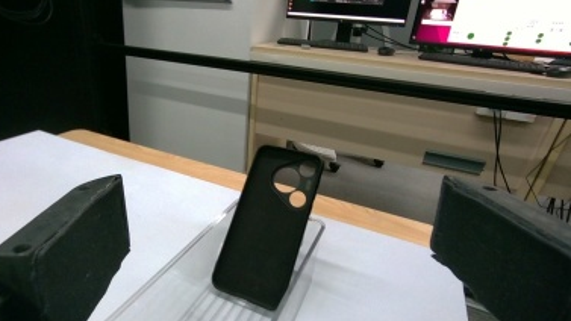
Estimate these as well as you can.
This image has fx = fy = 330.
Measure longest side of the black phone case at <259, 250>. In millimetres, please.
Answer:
161 millimetres.
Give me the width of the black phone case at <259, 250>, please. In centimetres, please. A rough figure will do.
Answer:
Around 8 centimetres, I'd say.
